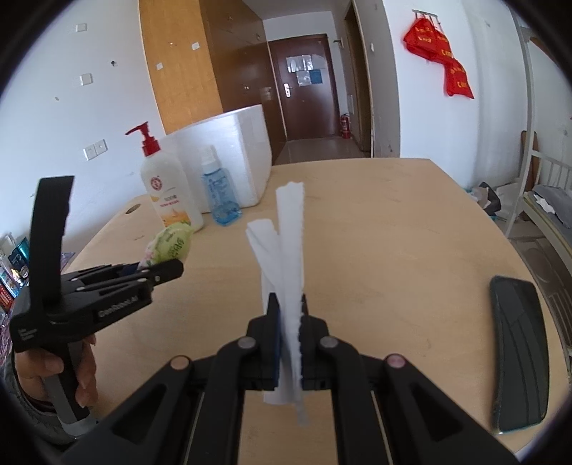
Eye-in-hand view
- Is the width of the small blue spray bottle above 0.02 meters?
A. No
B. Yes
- B
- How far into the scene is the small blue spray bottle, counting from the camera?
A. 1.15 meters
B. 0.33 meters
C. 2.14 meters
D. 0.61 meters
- B
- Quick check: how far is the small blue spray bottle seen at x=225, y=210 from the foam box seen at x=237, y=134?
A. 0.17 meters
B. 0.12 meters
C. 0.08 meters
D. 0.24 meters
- B
